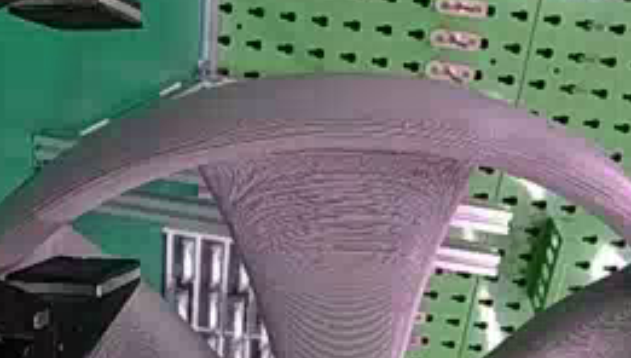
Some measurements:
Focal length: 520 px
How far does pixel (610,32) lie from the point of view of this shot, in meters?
0.735 m

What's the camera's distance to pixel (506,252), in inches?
34.9 in

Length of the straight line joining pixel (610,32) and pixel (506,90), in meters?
0.175 m

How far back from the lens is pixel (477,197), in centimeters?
86.5 cm

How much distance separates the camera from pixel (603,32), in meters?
0.736 m

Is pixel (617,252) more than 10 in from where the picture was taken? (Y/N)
Y

